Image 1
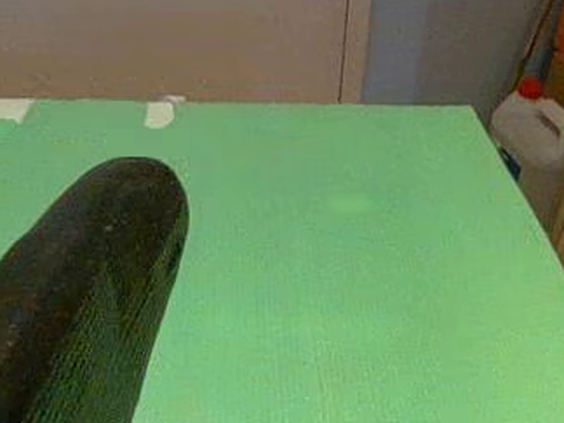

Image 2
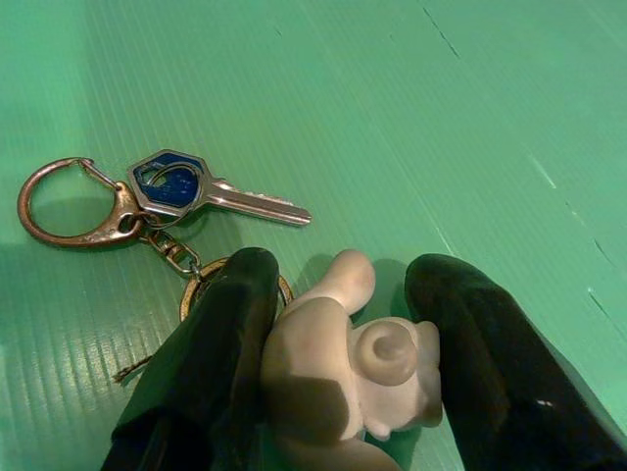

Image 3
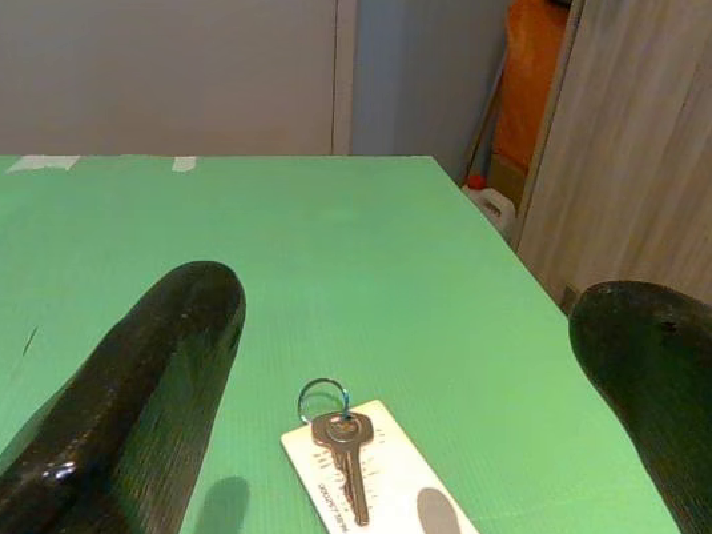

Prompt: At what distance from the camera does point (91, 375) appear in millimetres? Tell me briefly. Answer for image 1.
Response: The z-distance from the camera to point (91, 375) is 75 mm.

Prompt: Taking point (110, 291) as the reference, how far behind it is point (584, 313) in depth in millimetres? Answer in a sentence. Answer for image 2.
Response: The depth offset of point (584, 313) relative to point (110, 291) is 21 mm.

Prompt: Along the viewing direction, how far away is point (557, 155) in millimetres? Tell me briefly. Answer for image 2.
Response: The camera sees point (557, 155) at a depth of 150 mm.

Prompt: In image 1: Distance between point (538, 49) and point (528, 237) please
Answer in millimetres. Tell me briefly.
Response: The 3D distance between point (538, 49) and point (528, 237) comes to 716 mm.

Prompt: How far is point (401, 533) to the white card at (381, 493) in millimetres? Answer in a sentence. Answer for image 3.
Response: The 3D distance between point (401, 533) and the white card at (381, 493) comes to 17 mm.

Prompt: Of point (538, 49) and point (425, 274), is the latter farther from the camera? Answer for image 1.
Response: No.

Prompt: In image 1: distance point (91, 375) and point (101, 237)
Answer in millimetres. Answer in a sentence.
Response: Measured in 3D, the distance from point (91, 375) to point (101, 237) is 15 mm.

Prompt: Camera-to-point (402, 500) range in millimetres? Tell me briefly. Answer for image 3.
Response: Point (402, 500) is at a depth of 208 mm.

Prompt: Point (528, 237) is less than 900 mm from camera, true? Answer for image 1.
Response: Yes.

